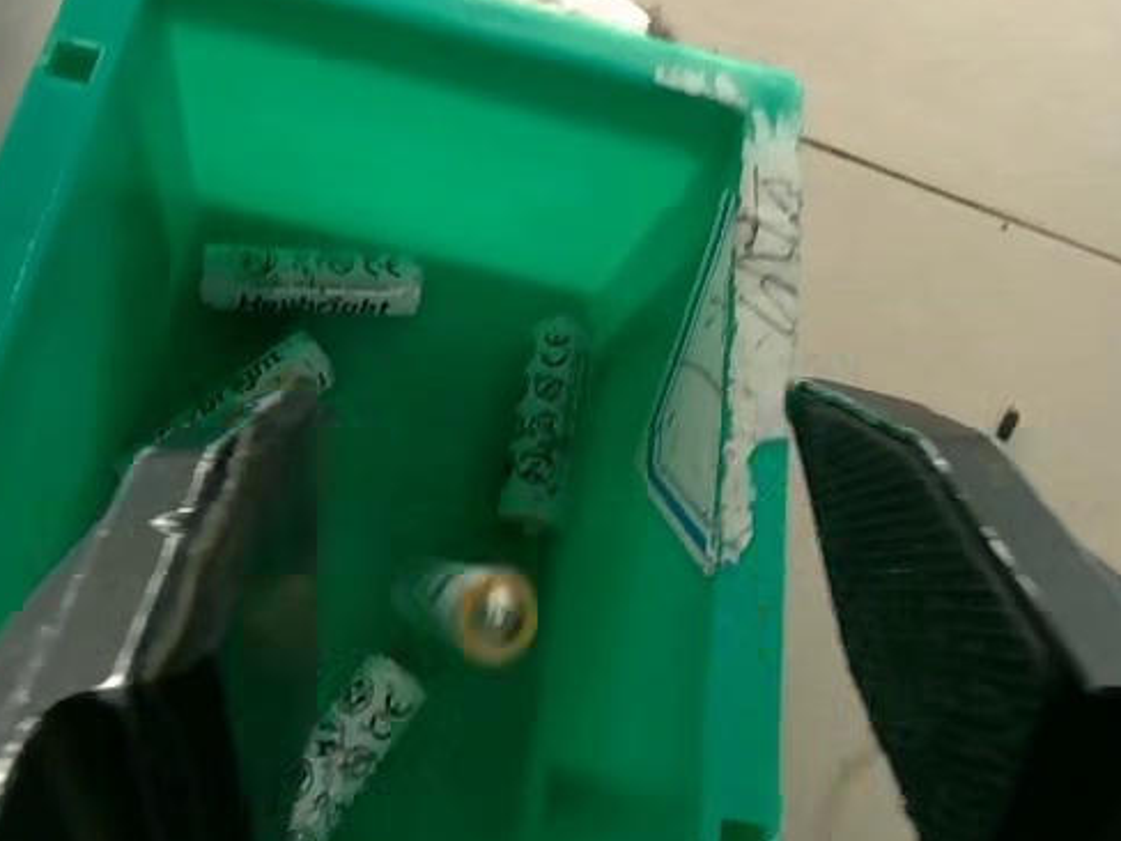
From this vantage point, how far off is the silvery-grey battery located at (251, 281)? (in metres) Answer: About 0.190 m.
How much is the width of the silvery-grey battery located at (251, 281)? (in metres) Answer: About 0.013 m.
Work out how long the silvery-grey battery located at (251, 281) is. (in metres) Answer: About 0.046 m.
